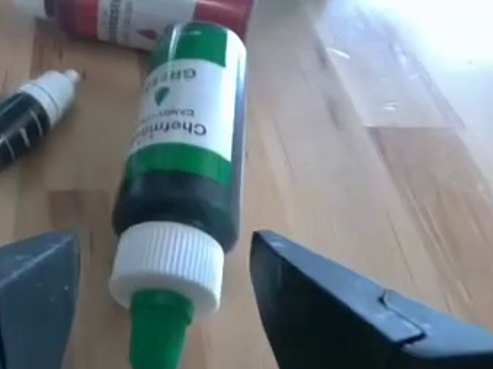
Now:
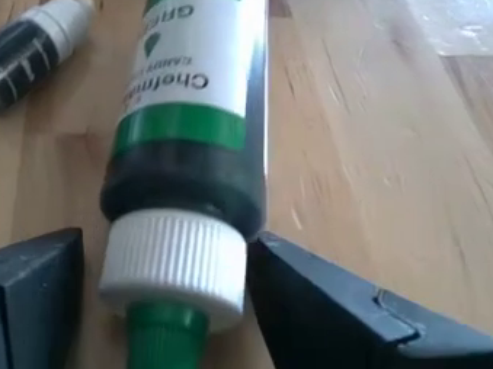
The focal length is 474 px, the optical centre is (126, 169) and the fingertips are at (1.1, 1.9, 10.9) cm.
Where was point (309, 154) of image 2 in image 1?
[260, 211]
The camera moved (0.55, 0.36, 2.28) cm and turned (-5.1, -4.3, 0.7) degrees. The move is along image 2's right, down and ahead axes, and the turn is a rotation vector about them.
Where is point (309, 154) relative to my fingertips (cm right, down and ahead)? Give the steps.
Same point in image 1: (260, 211)
Lens distortion: small, but the shift is too small to rely on once the turn is undone
Depth ≈ 13.1 cm
Right of the camera = (x - centre x) · depth / focal length = (309 - 126) · 13.1 / 474 = 5.1 cm
Down from the camera = (y - centre y) · depth / focal length = (154 - 169) · 13.1 / 474 = -0.4 cm
From the fingertips = (right, down, depth) - fingertips = (5.1, -0.4, 13.1) - (1.1, 1.9, 10.9) = (4.0, -2.3, 2.2) cm
Is that point where the fingertips would close? no
